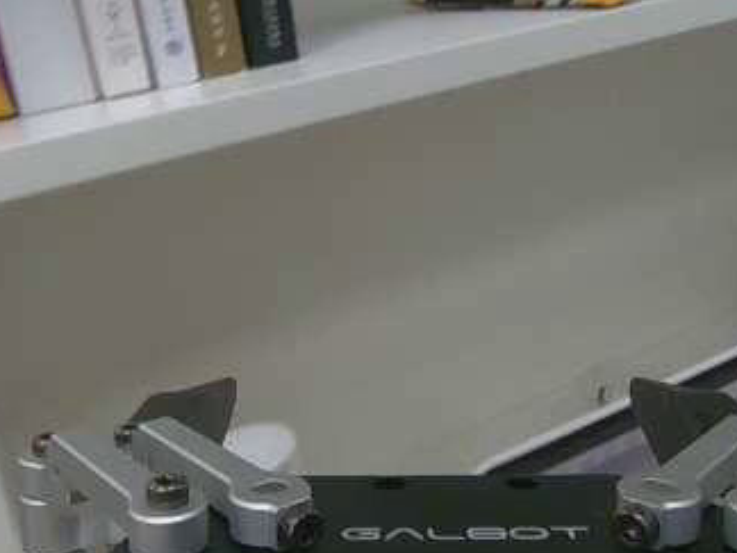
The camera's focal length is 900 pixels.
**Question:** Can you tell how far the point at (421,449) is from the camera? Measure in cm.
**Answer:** 71.5 cm

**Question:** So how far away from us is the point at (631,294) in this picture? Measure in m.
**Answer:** 0.782 m

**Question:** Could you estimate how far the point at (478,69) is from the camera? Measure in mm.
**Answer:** 369 mm

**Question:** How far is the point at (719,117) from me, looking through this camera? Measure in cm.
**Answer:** 77.8 cm

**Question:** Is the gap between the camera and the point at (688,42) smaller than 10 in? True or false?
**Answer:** false

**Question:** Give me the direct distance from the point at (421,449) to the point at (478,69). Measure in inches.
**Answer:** 16.2 in

